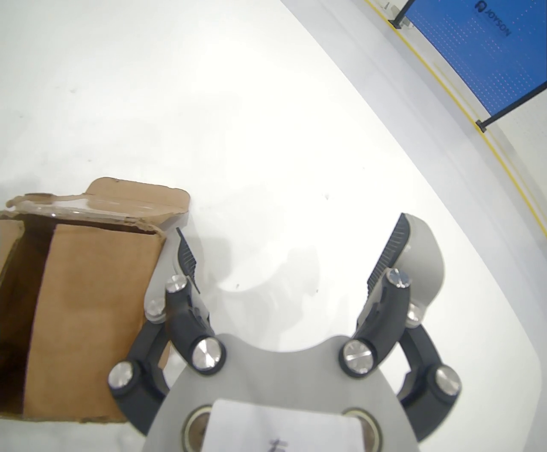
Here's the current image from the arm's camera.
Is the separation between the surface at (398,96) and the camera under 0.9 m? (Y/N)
N
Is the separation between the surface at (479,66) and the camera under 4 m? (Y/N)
Y
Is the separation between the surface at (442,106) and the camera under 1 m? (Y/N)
N
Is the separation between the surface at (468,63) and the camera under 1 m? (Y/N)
N
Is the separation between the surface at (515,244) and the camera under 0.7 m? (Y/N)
N
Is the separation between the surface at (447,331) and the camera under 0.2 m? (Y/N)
N
